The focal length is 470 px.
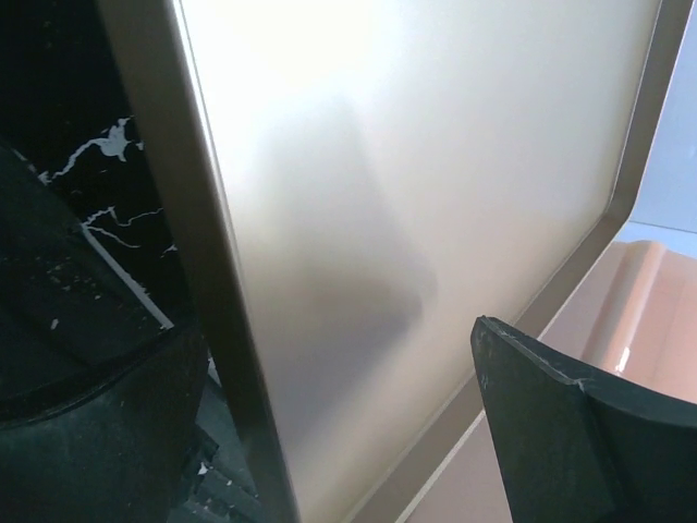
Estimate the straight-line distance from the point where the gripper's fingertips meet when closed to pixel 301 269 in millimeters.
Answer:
37

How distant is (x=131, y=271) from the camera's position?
0.16m

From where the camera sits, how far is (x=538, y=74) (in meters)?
0.19

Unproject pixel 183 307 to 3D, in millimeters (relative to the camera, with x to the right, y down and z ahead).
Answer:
(-63, 18, 180)

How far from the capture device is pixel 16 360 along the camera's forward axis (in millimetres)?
139

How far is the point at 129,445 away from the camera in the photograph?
0.307ft

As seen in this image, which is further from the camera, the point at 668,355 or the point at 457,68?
the point at 668,355

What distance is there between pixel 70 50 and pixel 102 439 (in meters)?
0.10

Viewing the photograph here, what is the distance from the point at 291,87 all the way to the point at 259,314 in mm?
51

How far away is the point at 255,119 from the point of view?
0.314 ft

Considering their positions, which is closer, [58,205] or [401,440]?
[58,205]

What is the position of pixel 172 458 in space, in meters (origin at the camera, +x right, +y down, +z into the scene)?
(-0.044, 0.049, 0.117)

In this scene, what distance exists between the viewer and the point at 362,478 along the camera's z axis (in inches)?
6.89

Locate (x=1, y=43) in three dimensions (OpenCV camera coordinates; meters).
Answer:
(-0.085, -0.054, 0.115)

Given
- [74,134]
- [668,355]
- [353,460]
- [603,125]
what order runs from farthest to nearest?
[668,355], [603,125], [353,460], [74,134]

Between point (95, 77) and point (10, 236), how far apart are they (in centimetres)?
5.0

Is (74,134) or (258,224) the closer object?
(258,224)

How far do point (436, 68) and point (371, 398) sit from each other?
0.357 ft

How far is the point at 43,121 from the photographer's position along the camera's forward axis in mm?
126

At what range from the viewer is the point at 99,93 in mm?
136

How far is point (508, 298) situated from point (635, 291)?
11.36 inches

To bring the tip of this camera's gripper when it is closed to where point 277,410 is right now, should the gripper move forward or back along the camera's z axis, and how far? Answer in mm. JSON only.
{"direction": "back", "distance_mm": 24}

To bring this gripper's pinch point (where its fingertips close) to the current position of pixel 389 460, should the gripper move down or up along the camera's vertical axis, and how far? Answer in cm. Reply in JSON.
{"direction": "down", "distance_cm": 6.0}

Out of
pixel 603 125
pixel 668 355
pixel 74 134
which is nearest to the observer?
pixel 74 134

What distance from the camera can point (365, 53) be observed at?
11.5 centimetres

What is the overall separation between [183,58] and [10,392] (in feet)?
0.40

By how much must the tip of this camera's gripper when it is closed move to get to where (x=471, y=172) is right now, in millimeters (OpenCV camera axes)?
(47, -53, 25)
